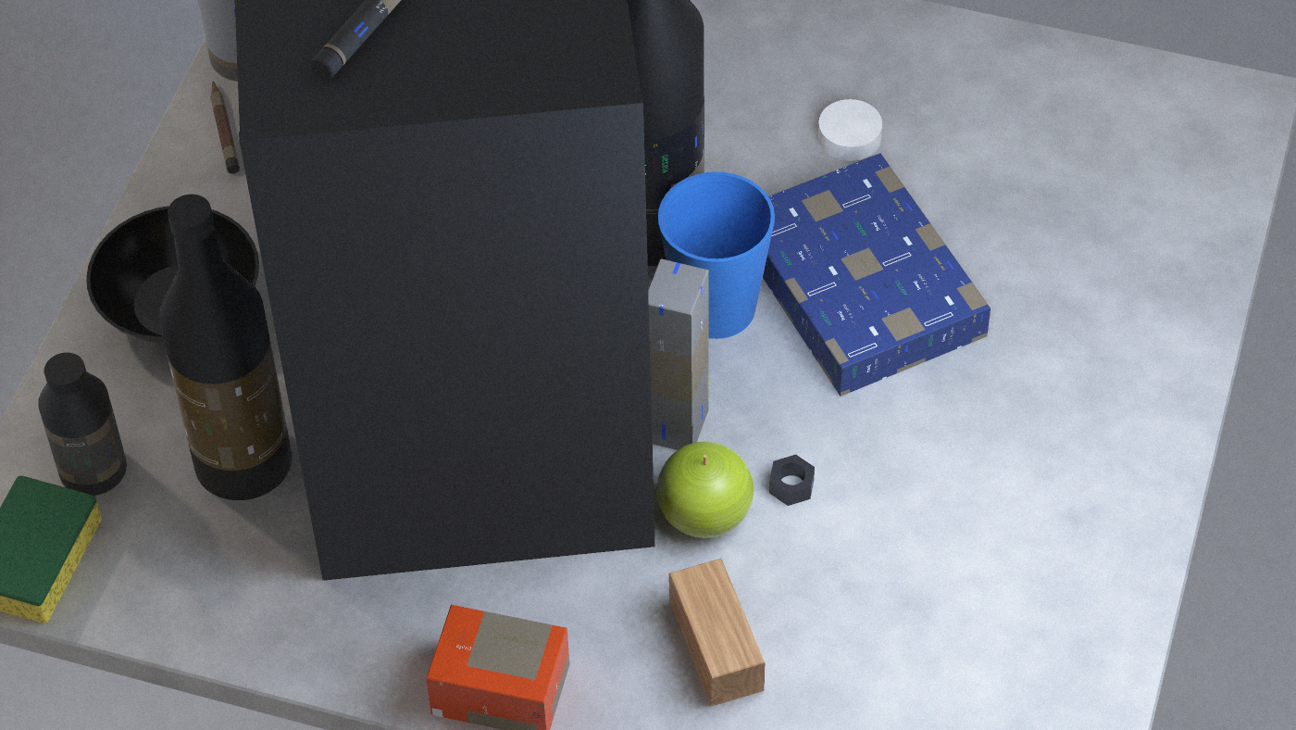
Between the pencil at pixel <224, 131> and the block at pixel <716, 632>, the lens is nearest to the block.
The sponge at pixel <42, 545> has a depth from the camera of two hundred twenty-five centimetres.
Of the cup at pixel <720, 232> and pixel <43, 691>, the lower depth value goes to the cup at pixel <720, 232>.
From the lens, pixel <213, 53> is about two hundred fifty-five centimetres away.
Between pixel <416, 561> and pixel <480, 172>, the lens is nearest to pixel <480, 172>.
The straight-line distance between the block at pixel <716, 632> and the sponge at pixel <42, 545> is fifty-one centimetres.
Along the camera's viewing axis, pixel <1094, 481> is two hundred thirty centimetres out.
The segment joining the cup at pixel <720, 232> and the pencil at pixel <224, 131> has a length of forty-four centimetres.
